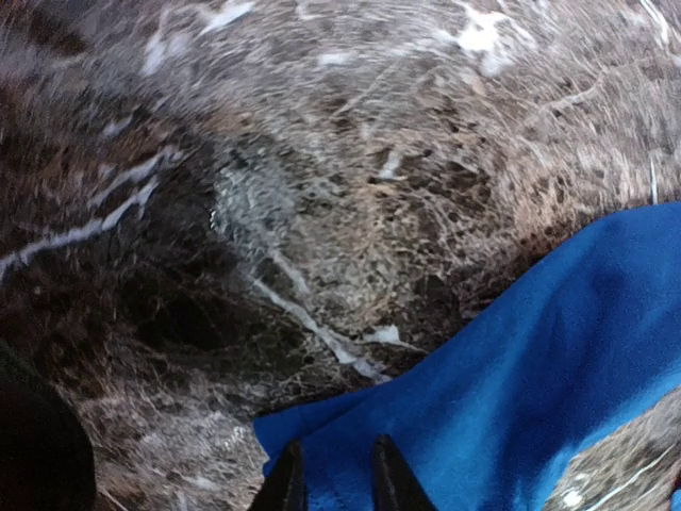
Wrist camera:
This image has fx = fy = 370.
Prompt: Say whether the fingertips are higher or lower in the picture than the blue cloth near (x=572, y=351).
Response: Lower.

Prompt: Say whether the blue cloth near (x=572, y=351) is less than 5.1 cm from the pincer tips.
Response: No.

